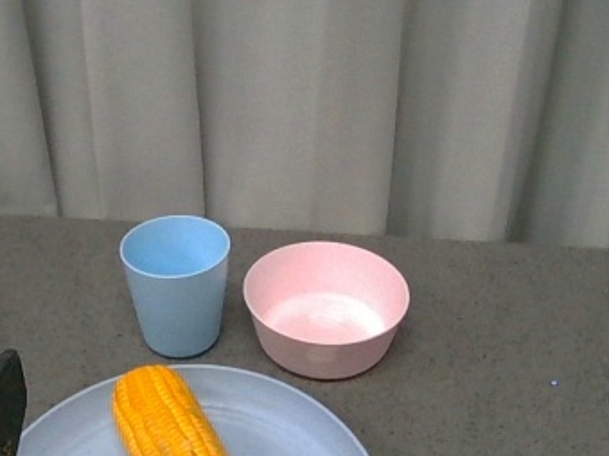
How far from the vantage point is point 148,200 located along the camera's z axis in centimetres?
66.5

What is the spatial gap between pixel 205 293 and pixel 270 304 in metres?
0.082

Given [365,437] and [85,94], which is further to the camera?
[85,94]

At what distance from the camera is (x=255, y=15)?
1.894 feet

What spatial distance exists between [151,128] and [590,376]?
39.7cm

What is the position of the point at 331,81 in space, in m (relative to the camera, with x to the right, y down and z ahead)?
(0.021, -0.121, 0.591)

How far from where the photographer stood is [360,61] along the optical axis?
58.9 cm

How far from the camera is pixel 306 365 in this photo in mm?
500

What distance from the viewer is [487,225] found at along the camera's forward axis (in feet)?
2.223

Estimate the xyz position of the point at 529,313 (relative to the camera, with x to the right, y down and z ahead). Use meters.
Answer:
(0.177, 0.067, 0.585)

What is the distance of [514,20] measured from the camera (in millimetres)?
571

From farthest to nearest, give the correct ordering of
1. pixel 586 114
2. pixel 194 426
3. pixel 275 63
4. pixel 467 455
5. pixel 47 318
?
pixel 586 114 → pixel 275 63 → pixel 47 318 → pixel 467 455 → pixel 194 426

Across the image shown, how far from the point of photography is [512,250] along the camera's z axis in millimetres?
664

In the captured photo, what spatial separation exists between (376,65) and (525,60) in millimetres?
119

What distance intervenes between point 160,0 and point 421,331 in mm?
329

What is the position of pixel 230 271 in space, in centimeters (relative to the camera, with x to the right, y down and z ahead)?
(-6.5, 3.8, 61.9)

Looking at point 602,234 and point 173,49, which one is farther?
point 602,234

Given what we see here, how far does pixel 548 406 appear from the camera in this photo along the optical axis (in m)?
0.500

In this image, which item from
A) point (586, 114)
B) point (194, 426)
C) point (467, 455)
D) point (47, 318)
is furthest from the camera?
point (586, 114)

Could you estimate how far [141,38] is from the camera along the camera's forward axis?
0.567 m

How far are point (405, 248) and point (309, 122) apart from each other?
5.71 inches

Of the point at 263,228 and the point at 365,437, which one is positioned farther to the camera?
the point at 263,228

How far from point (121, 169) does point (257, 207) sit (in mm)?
132
